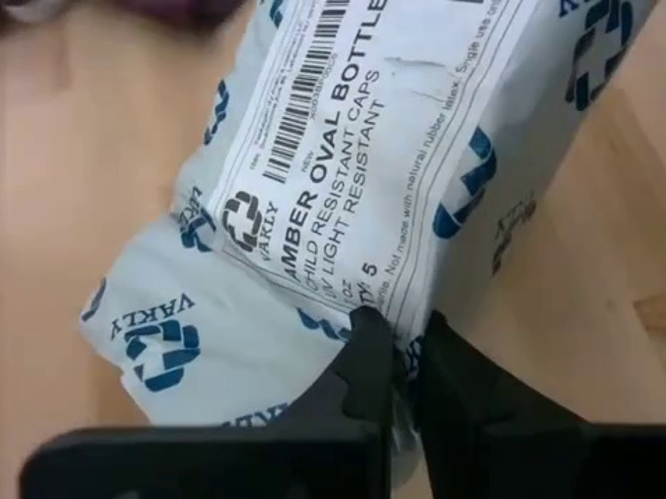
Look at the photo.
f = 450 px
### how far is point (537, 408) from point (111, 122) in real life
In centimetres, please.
28.5

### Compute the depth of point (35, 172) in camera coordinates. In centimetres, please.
27.2

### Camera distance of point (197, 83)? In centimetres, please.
27.3

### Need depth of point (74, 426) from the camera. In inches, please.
8.5

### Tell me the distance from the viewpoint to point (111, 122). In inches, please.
10.8

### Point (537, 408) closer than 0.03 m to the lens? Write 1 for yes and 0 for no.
0

